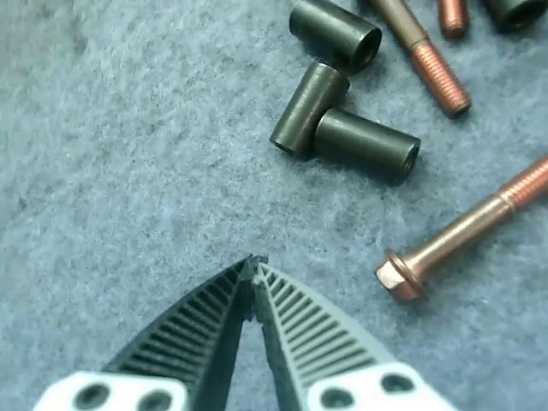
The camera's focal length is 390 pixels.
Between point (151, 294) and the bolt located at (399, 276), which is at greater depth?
Point (151, 294)
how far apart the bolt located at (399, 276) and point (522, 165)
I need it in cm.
5.5 centimetres
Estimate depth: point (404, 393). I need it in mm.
73 millimetres
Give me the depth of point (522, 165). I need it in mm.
127 millimetres
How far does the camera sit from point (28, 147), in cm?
22.2 centimetres
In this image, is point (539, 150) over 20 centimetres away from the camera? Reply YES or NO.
NO
